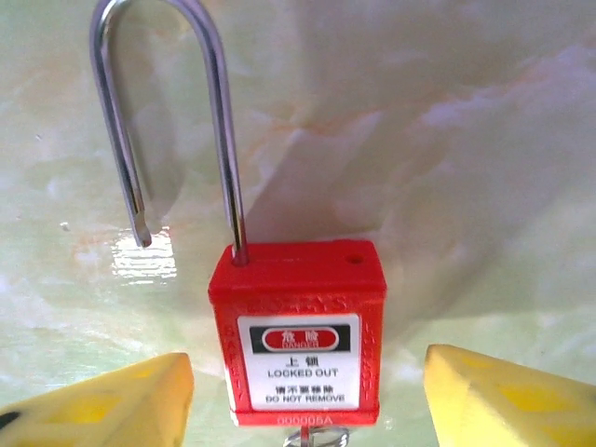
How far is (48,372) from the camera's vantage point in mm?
120

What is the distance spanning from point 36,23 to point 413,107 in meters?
0.081

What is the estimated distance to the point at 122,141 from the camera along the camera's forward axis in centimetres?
8.4

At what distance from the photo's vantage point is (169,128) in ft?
0.271

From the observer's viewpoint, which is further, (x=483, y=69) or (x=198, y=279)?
(x=198, y=279)

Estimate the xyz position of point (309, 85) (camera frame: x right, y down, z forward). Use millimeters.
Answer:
(2, -30, 78)

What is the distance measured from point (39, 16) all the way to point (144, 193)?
0.041 m

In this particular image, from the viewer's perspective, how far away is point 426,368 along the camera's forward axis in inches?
3.64

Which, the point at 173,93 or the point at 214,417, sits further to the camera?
the point at 214,417

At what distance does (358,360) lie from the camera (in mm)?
85

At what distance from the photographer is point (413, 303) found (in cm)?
10.3

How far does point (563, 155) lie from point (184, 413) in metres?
0.110

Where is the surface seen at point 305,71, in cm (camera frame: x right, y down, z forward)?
(0.1, -3.2, 7.6)

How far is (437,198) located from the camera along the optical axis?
0.088 meters

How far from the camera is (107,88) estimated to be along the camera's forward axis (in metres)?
0.078

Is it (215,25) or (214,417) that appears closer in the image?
(215,25)

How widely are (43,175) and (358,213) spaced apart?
79 millimetres
